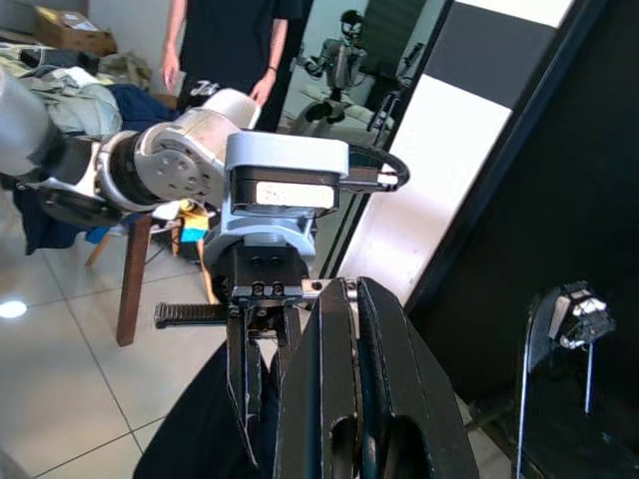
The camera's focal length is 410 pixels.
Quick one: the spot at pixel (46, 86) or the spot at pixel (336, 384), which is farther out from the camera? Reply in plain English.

The spot at pixel (46, 86) is deeper.

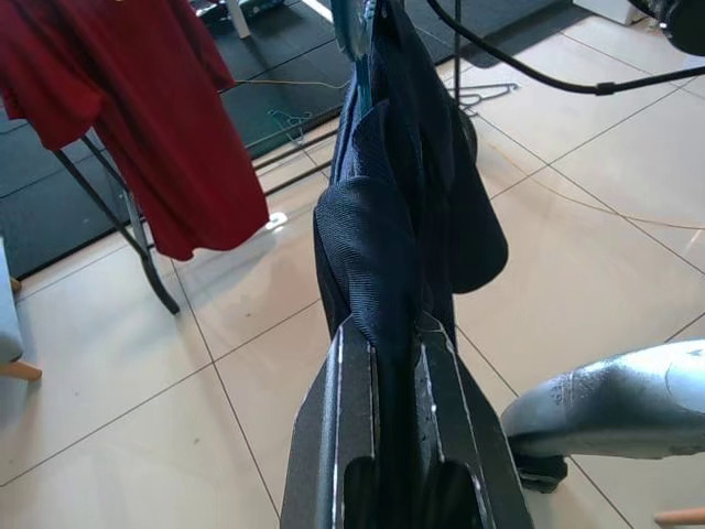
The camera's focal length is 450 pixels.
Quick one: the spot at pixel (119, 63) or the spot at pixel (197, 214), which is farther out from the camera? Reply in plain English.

The spot at pixel (197, 214) is deeper.

